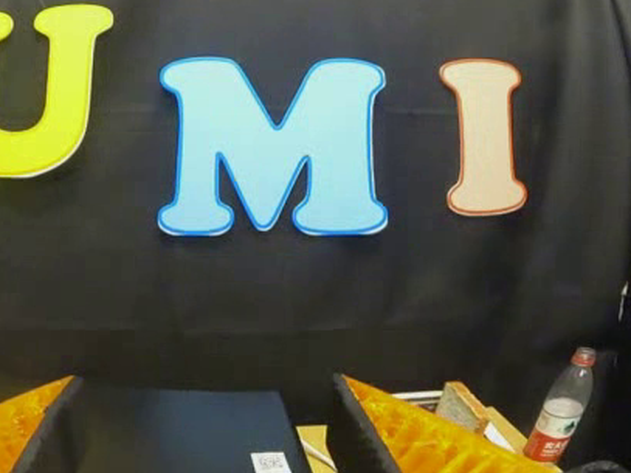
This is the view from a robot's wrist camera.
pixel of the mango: no mango in view
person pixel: person not visible
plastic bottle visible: yes
